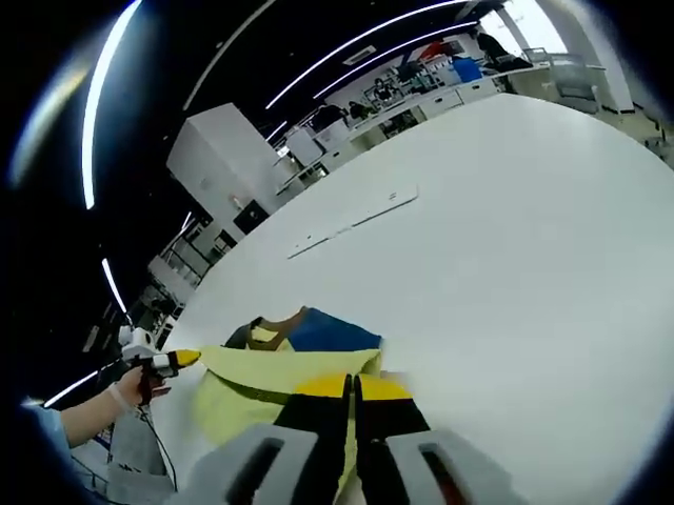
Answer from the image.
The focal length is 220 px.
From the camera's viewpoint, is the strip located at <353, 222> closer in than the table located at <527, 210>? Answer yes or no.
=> No
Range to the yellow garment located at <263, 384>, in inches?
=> 7
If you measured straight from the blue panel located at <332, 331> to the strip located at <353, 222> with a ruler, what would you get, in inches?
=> 9
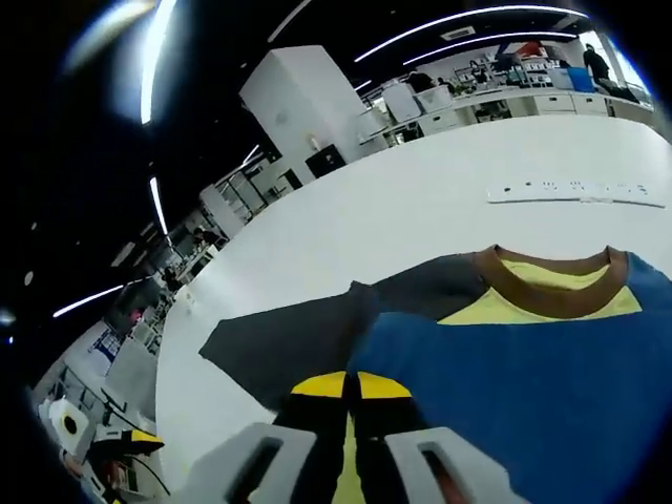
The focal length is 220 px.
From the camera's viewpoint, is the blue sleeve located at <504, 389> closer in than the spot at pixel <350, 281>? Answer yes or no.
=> Yes
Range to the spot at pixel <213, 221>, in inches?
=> 209
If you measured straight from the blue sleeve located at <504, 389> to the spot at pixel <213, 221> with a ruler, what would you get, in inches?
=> 262
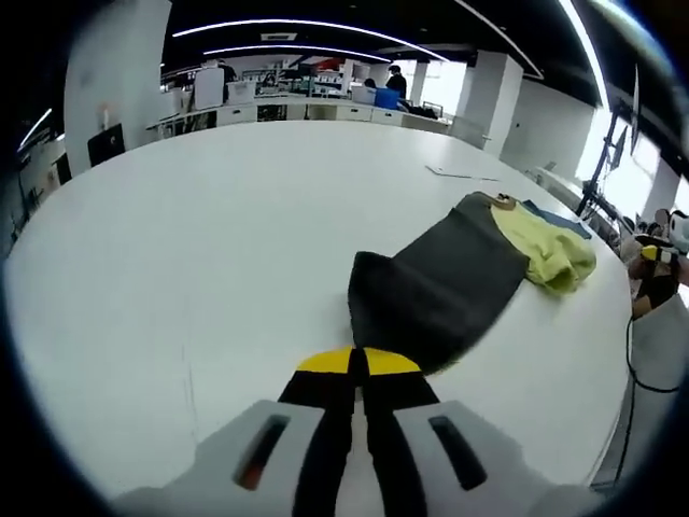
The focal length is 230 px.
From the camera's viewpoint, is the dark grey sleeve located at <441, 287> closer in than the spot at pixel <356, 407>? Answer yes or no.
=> No
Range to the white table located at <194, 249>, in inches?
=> 8
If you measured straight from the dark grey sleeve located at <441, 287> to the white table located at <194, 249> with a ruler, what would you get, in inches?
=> 10
